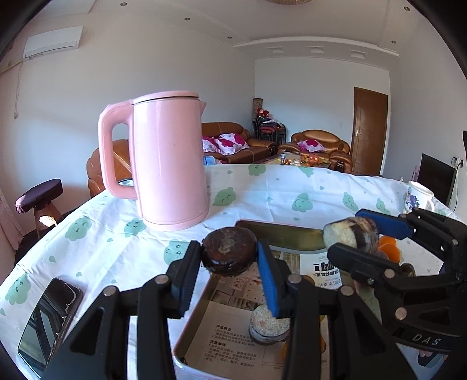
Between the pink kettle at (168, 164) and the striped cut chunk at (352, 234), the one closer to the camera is the striped cut chunk.
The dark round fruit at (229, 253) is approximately 3.4 cm in width.
